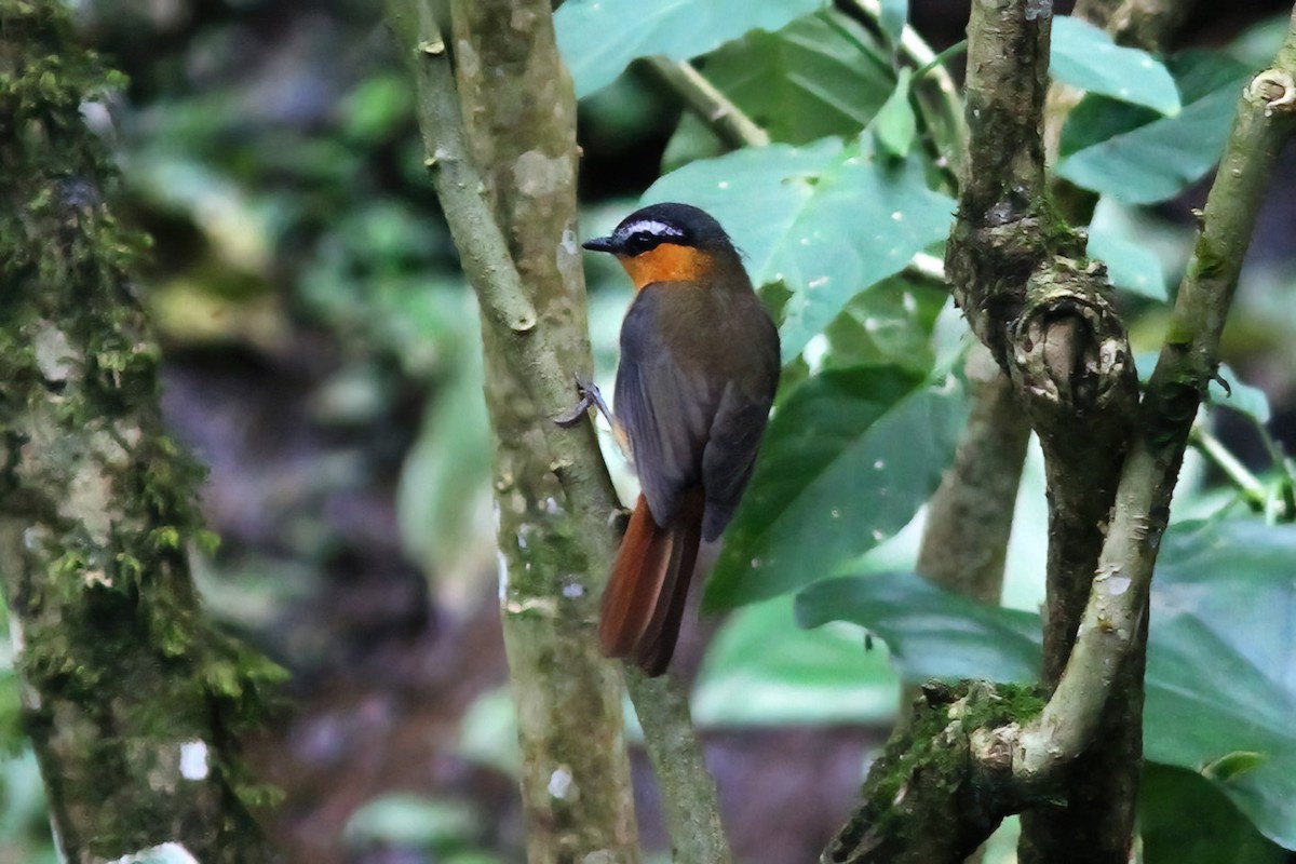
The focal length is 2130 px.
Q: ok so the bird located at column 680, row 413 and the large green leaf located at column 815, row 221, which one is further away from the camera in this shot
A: bird
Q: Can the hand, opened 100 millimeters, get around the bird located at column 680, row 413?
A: Yes
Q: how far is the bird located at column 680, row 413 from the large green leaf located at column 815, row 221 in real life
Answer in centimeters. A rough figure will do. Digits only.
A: 13
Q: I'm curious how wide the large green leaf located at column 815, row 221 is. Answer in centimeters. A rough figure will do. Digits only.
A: 7
